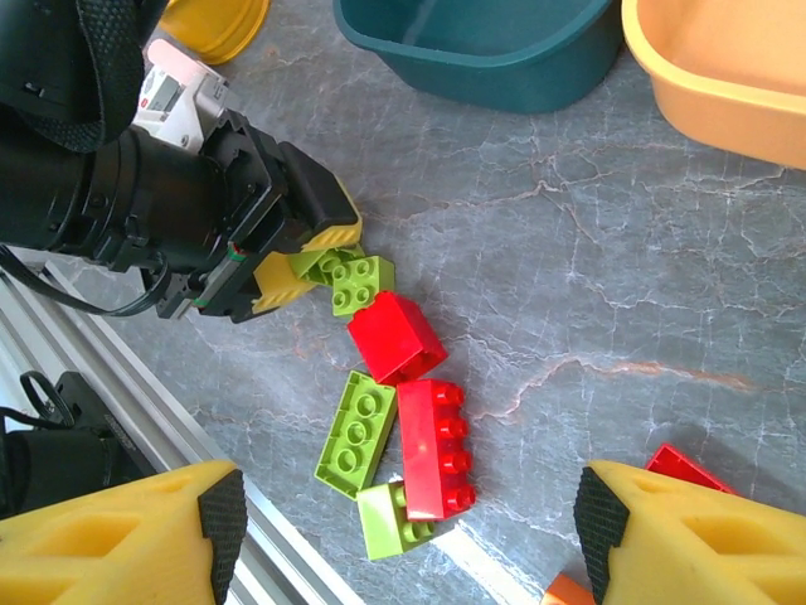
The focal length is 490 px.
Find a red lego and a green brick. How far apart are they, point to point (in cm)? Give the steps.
Red lego: at (398, 345), depth ≈ 24.8 cm
Green brick: at (362, 277), depth ≈ 28.3 cm
Difference in the image plane ≈ 4.2 cm
Depth difference = 28.3 - 24.8 = 3.5 cm
Straight-line distance = √(difference in the image plane² + depth difference²) = √(4.2² + 3.5²) = 5.5 cm
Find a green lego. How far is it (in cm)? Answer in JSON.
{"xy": [368, 409], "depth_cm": 27.5}
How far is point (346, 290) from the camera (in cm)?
28.6
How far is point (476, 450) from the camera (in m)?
0.249
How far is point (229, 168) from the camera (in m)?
0.219
